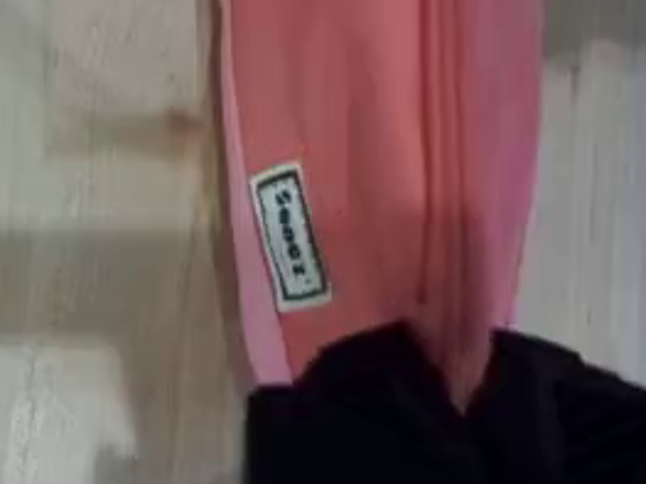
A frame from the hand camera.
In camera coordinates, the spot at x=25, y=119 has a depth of 26 cm.
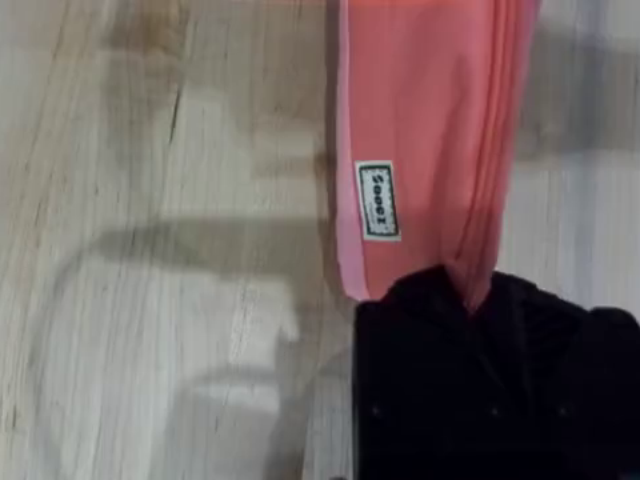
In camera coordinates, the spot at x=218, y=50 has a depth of 28 cm.
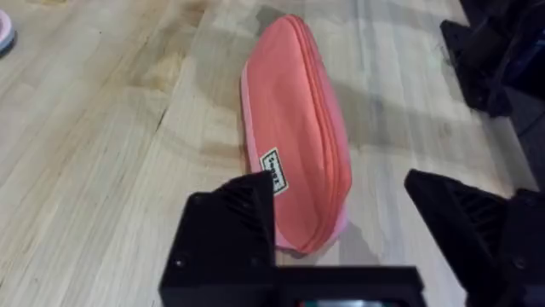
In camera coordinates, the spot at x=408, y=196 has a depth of 33 cm.
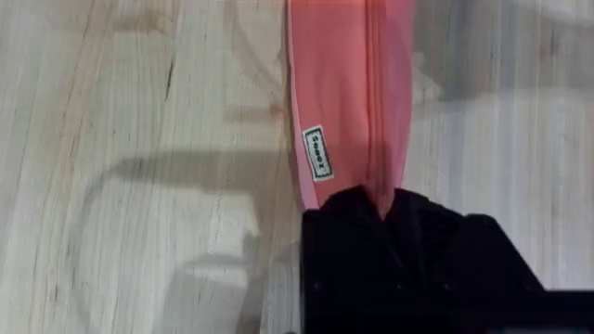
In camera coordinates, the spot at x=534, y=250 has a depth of 30 cm.
